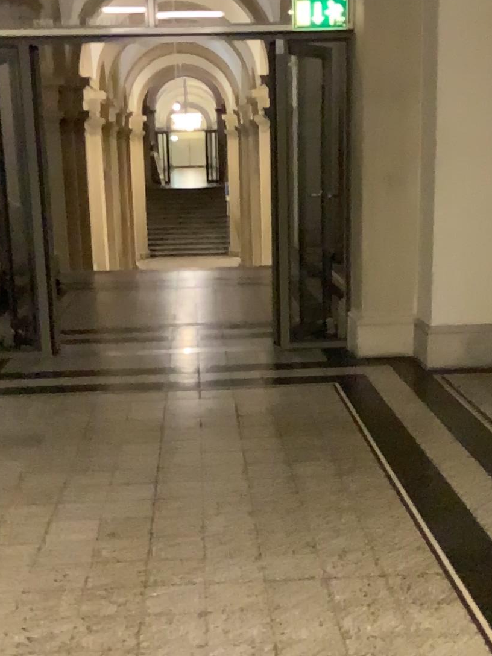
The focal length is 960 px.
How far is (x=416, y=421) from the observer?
16.2 feet

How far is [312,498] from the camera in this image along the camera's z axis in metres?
3.91

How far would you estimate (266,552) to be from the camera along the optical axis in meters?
3.39

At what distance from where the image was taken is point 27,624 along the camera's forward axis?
290 centimetres

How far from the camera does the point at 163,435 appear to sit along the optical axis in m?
4.76

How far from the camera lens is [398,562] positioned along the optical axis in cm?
330

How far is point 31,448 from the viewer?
4.59m

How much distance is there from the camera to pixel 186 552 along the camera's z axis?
134 inches
